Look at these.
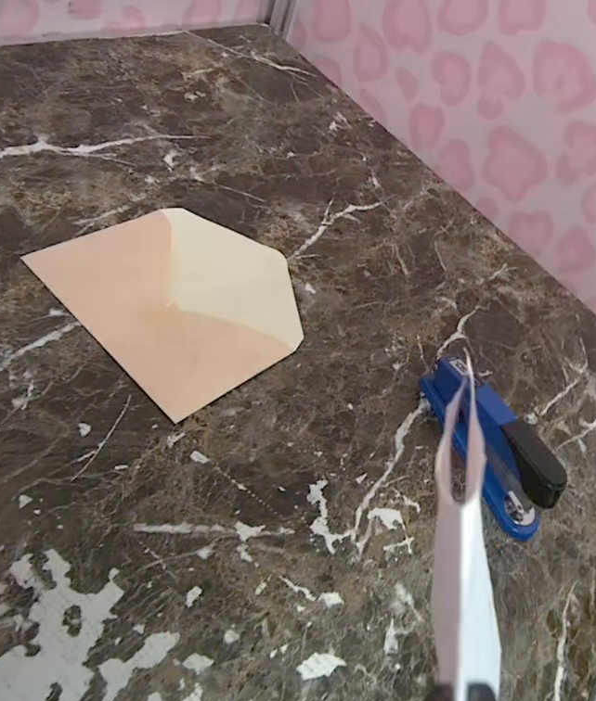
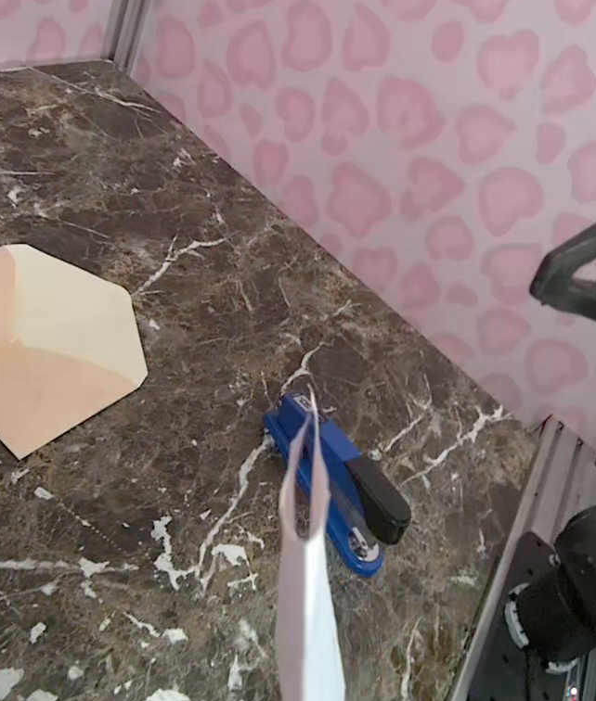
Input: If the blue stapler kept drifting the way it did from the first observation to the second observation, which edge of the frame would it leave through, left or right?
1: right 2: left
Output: 2
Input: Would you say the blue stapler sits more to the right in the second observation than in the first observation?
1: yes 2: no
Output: 2
